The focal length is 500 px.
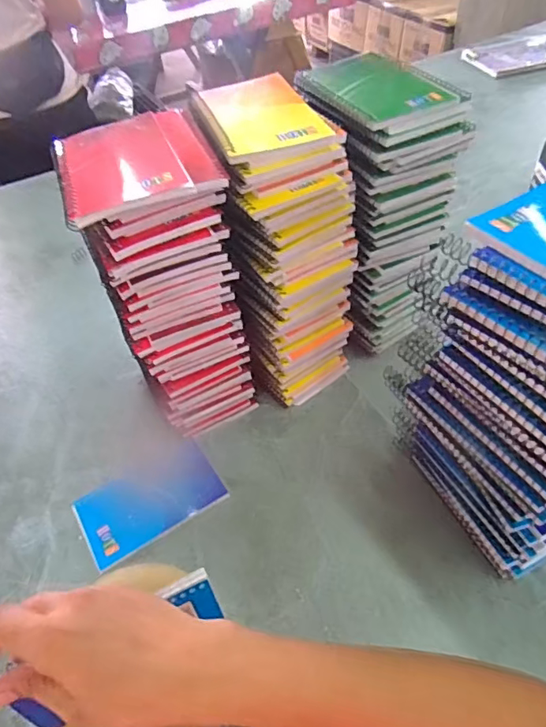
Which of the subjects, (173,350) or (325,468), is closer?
(173,350)

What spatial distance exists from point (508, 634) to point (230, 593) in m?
0.222

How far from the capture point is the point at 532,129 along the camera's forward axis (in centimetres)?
103.4

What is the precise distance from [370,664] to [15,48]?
1.782m

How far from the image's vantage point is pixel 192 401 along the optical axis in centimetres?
50.7

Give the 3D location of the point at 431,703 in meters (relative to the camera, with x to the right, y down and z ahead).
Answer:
(0.079, 0.170, 0.251)

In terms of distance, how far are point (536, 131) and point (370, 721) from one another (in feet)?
3.687

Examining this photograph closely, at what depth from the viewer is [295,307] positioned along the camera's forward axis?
0.469 metres

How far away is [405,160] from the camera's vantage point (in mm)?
411

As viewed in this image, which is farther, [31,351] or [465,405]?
[31,351]

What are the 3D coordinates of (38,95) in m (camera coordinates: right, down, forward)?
(-0.741, -0.846, 1.591)

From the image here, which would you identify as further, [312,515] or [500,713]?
[312,515]

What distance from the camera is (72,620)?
0.248 metres

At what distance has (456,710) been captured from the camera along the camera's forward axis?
24.9 cm

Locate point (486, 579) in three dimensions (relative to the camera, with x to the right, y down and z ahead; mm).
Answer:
(176, 179, 416)

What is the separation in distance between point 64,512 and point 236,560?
0.587ft

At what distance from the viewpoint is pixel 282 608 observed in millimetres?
416

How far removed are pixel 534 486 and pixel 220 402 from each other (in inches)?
11.96

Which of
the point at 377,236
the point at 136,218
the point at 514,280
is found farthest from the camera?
the point at 377,236

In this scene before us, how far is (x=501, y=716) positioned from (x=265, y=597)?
0.214 m

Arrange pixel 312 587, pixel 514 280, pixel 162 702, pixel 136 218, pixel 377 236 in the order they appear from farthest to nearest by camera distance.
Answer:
pixel 377 236 → pixel 312 587 → pixel 136 218 → pixel 514 280 → pixel 162 702

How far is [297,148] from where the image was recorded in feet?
1.220

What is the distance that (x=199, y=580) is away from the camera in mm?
313
